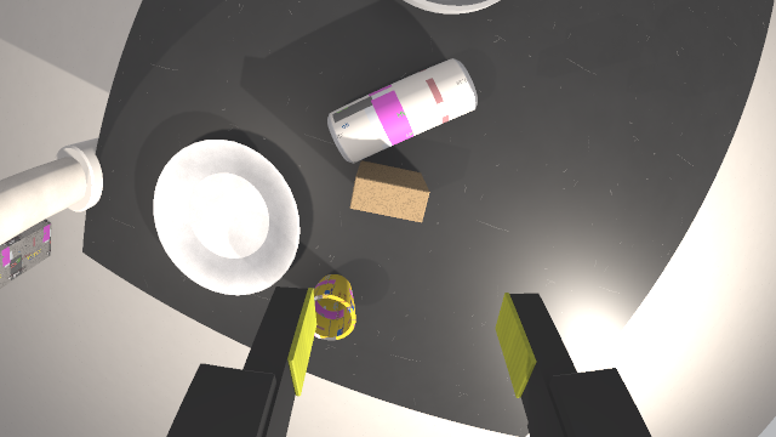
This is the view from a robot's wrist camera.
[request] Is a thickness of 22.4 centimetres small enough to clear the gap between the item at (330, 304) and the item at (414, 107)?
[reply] No
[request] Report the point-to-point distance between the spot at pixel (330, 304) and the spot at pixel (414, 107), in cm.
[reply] About 24.4 centimetres
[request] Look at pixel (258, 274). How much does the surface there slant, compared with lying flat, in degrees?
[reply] About 29 degrees
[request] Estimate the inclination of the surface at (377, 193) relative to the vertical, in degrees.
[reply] About 90 degrees
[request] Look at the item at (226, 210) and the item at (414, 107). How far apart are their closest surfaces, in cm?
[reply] About 6.6 centimetres
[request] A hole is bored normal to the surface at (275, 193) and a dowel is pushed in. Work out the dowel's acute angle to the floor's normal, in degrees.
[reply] About 28 degrees
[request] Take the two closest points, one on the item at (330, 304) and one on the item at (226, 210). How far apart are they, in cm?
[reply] About 3.5 centimetres
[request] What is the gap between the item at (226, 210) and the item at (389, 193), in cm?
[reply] About 6.1 centimetres
